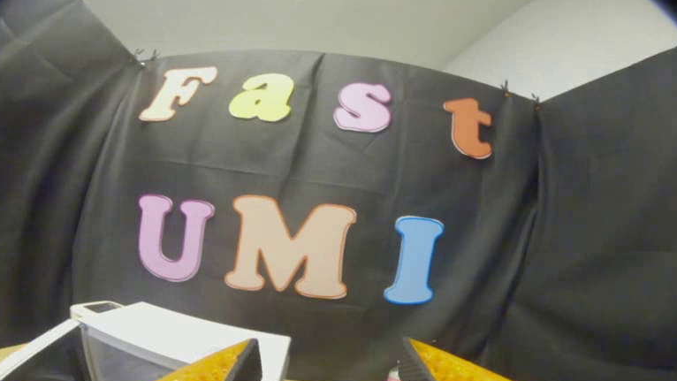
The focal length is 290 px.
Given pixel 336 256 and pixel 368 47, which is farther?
pixel 368 47

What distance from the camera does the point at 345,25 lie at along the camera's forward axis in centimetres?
212.2

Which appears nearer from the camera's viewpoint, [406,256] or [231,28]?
[406,256]

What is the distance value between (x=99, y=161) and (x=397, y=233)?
118.2 centimetres

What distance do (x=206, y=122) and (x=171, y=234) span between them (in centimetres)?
47.0

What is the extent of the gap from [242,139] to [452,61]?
249.5cm

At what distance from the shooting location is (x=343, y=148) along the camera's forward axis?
940mm

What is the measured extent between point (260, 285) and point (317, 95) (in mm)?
776

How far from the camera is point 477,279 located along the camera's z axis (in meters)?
0.81

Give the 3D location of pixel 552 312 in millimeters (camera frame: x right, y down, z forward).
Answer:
(691, 409, 614)

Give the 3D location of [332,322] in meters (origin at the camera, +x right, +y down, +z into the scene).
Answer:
(-0.016, 0.453, 0.773)

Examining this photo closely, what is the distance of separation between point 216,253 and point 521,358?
1090 mm

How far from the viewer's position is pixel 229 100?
96.4cm

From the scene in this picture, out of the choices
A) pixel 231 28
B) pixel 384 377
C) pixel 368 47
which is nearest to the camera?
pixel 384 377

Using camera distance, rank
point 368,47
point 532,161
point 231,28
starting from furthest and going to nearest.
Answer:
point 368,47 → point 231,28 → point 532,161

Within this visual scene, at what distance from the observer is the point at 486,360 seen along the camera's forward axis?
2.484ft

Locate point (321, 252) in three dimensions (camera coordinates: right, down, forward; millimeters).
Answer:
(-52, 210, 827)

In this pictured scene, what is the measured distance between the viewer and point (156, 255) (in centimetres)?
76.0

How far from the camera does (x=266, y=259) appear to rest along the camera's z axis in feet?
2.62

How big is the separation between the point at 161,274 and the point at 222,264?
230 millimetres

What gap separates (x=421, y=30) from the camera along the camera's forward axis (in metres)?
2.09

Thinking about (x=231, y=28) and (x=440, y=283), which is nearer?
(x=440, y=283)

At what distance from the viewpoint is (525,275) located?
0.81 m
